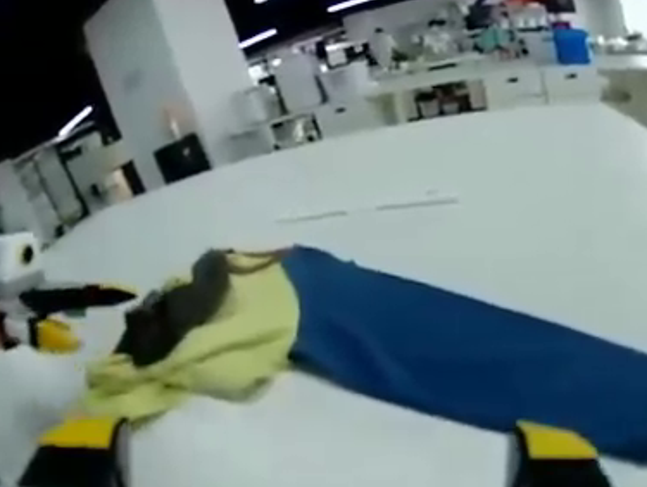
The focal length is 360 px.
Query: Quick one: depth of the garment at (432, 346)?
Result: From the viewpoint of this photo, the garment at (432, 346) is 26.7cm away.
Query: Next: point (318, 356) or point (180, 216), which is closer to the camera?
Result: Comparing point (318, 356) with point (180, 216), the nearer to the camera is point (318, 356).
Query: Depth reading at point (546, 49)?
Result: Along the camera's viewing axis, point (546, 49) is 184.9cm out.
